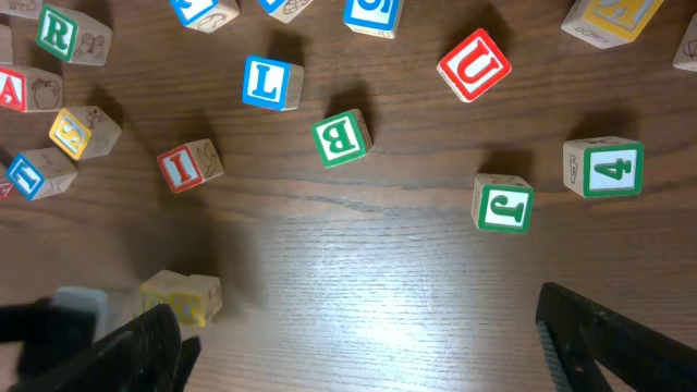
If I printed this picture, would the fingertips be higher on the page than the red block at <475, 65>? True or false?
false
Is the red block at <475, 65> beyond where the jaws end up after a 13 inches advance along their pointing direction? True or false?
false
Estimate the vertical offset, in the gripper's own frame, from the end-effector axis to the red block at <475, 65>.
2.2 inches up
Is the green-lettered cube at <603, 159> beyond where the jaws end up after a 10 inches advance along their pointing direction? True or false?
false
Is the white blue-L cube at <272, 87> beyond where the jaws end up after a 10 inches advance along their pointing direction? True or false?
false
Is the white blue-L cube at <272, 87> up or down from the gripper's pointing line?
up
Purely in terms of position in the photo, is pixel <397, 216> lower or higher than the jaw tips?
higher
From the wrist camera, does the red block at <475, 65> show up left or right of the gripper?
right
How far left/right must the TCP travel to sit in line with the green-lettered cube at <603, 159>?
5.8 inches right
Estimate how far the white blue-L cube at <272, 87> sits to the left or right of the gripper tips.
1.9 inches left
